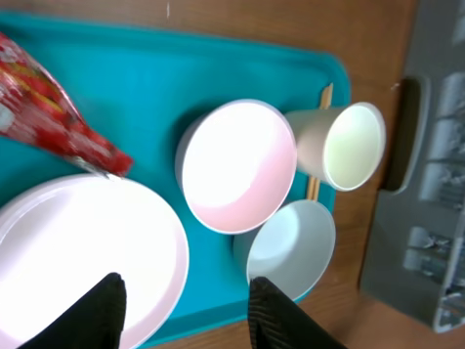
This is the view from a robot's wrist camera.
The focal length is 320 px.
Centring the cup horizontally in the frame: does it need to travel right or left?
left
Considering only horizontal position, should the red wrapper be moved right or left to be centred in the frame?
right
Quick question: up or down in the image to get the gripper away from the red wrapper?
down
